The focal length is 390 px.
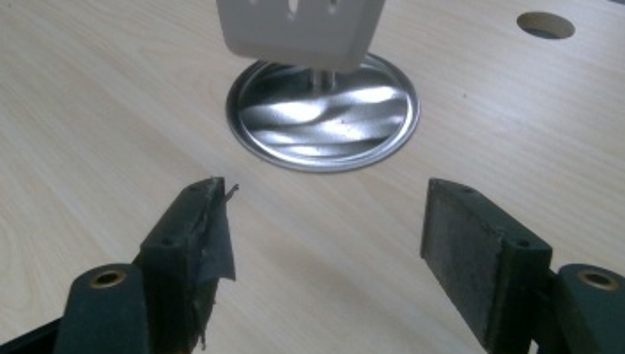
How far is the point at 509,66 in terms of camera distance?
0.328 meters

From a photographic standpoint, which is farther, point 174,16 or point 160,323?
point 174,16

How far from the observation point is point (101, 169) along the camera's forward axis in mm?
257

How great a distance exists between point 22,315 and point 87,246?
0.153ft

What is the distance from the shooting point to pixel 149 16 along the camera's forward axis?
14.86 inches

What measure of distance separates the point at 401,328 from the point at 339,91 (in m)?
0.174

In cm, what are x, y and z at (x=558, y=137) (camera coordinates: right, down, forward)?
(17.2, -2.8, 27.9)

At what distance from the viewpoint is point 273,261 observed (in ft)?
0.715

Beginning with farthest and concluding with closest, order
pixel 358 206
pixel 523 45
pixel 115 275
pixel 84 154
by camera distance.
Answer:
pixel 523 45
pixel 84 154
pixel 358 206
pixel 115 275

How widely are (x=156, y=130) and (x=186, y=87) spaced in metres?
0.051

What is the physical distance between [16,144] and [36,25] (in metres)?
0.172

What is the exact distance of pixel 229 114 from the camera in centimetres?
28.6

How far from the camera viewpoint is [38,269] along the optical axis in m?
0.212

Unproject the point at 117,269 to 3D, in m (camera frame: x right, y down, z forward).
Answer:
(-0.034, 0.016, 0.066)

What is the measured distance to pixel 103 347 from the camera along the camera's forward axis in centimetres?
5.0

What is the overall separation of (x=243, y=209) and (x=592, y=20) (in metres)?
0.370

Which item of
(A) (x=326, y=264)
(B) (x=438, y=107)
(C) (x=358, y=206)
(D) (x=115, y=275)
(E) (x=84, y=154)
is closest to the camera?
(D) (x=115, y=275)

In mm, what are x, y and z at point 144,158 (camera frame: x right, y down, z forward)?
(-118, -13, 263)

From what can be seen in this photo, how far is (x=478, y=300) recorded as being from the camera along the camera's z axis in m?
0.079

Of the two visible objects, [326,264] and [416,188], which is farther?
[416,188]

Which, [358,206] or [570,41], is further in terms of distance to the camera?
[570,41]

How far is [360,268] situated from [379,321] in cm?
3.0

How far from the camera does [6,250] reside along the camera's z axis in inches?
8.61
